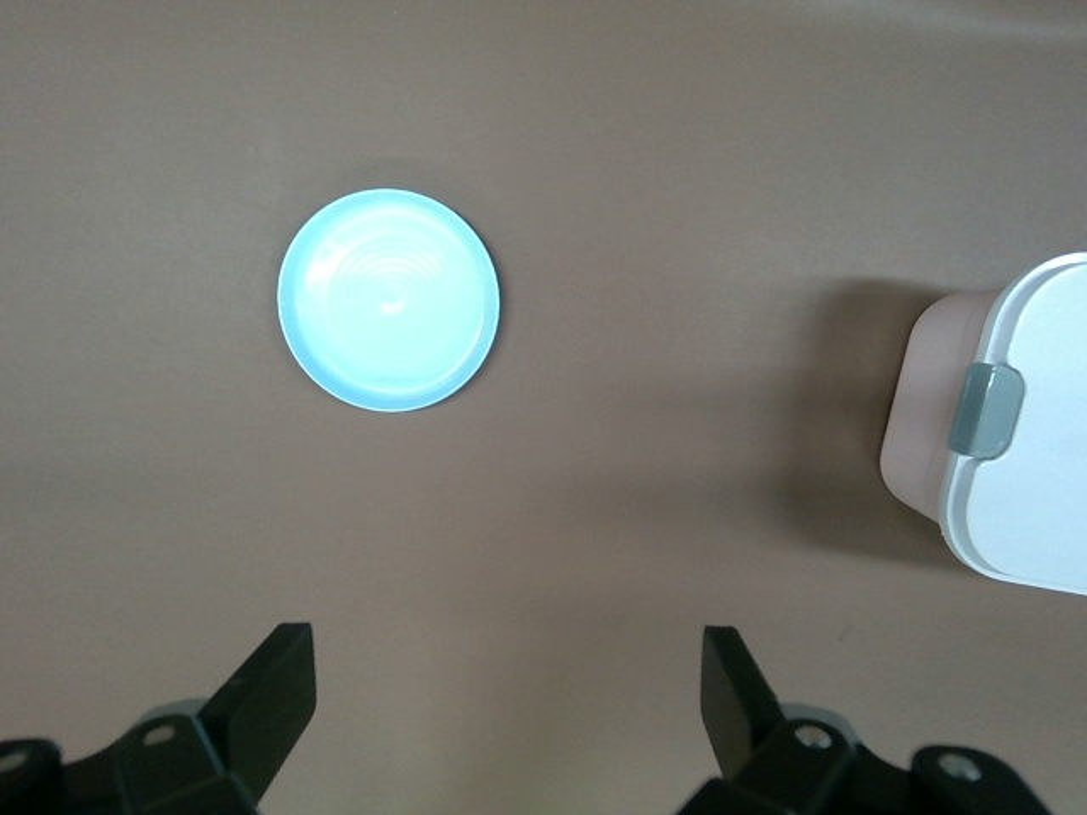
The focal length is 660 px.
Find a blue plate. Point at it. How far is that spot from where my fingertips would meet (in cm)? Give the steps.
Where the fingertips would meet: at (507, 663), depth ~ 16.4 cm
Blue plate: at (386, 275), depth ~ 56.0 cm
Ahead = object depth - fingertip depth = 56.0 - 16.4 = 39.6 cm
Right of the fingertips ~ -12.8 cm
Down from the fingertips ~ -18.0 cm
Total distance = sqrt(ahead**2 + right**2 + down**2) = sqrt(39.6**2 + (-12.8)**2 + (-18.0)**2) = 45.3 cm
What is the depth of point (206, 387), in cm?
57.2
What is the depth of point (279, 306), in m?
0.547
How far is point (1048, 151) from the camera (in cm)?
58.1
